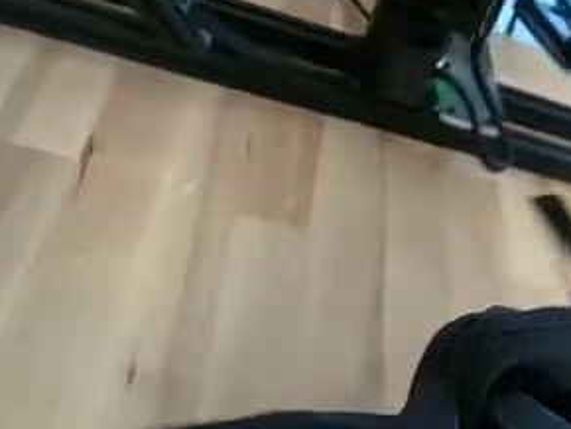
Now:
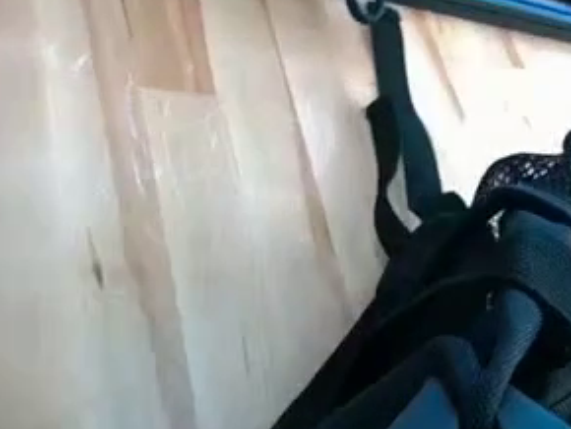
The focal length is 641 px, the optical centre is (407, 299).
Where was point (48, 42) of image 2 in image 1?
[171, 167]
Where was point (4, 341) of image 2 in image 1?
[18, 421]
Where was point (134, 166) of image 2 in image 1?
[206, 281]
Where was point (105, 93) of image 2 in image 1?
[204, 215]
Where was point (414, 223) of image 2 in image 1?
hidden
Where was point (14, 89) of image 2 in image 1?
[125, 202]
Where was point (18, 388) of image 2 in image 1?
out of view
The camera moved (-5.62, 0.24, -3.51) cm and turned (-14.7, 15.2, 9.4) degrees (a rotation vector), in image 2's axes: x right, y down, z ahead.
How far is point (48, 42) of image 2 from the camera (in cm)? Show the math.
Same point in image 1: (171, 167)
Lens distortion: small
Corrected for the turn = (171, 167) rotated by (14.7, -15.2, -9.4) degrees = (-125, 12)
Parallax in x = -125 − 48 = -173 px
Pixels from centre = -125 − 407 = -532 px
Depth = (focal length × move right − pixels from centre × move ahead) / parallax = (641 × (-5.62) − (-532) × (-3.51)) / (-173) = (-3602.42 − 1867.32) / (-173) = -5469.74 / (-173) = 31.6 cm
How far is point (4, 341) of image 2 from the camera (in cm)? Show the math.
Same point in image 1: (18, 421)
Lens distortion: small
Corrected for the turn = (18, 421) rotated by (14.7, -15.2, -9.4) degrees = (-228, 353)
Parallax in x = -228 − 4 = -232 px
Pixels from centre = -228 − 407 = -635 px
Depth = (focal length × move right − pixels from centre × move ahead) / parallax = (641 × (-5.62) − (-635) × (-3.51)) / (-232) = (-3602.42 − 2228.85) / (-232) = -5831.27 / (-232) = 25.1 cm
